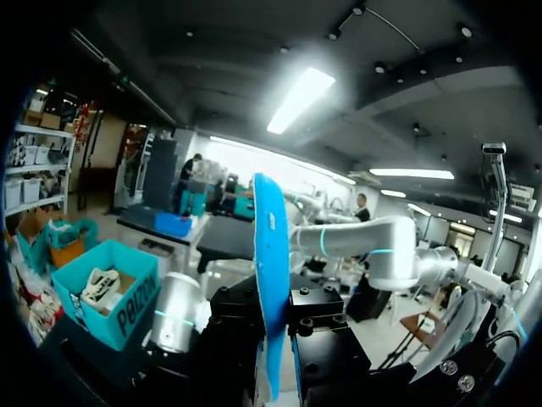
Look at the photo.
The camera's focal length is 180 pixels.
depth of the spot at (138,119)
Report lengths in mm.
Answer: 3473
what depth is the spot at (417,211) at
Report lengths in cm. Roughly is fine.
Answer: 507
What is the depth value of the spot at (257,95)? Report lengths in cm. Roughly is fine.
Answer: 305
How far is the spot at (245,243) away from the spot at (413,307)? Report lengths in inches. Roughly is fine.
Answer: 120
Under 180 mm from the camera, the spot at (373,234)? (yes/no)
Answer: No.
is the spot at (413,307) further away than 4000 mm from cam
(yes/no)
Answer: No.
